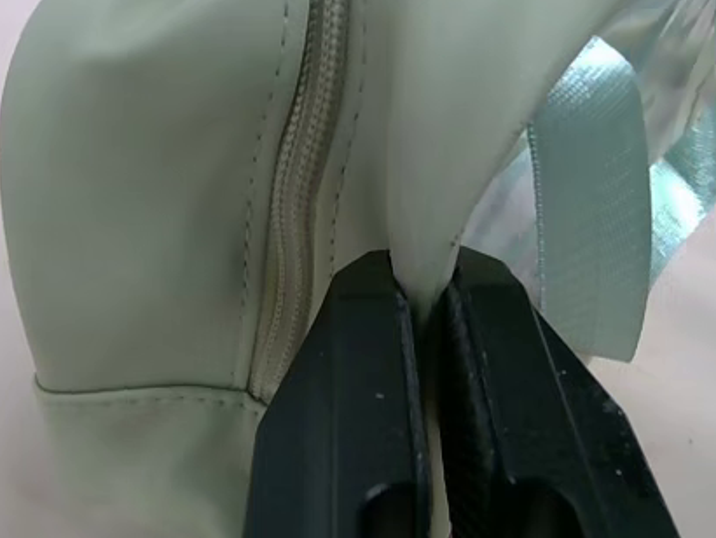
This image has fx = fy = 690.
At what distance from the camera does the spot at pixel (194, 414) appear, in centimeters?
12.3 cm.
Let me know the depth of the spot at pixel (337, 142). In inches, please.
3.9 in.
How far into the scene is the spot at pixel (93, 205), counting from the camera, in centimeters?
10.6 cm.
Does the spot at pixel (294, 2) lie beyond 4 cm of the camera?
Yes.
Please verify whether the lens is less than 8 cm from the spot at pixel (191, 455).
No.
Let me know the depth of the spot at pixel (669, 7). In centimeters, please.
12.8 cm.
